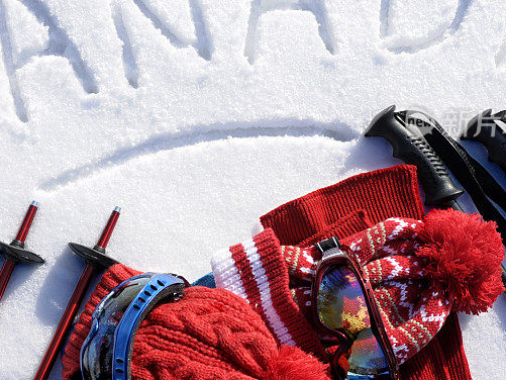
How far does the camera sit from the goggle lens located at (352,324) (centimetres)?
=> That's 72.5 centimetres.
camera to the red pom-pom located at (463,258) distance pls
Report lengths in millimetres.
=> Roughly 728 millimetres.
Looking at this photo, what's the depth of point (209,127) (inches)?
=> About 32.7 inches.
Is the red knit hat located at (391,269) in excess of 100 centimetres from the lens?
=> No
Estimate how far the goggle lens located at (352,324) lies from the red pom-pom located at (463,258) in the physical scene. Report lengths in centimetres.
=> Around 12.7 centimetres, point to point.
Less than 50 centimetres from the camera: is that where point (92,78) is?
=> No
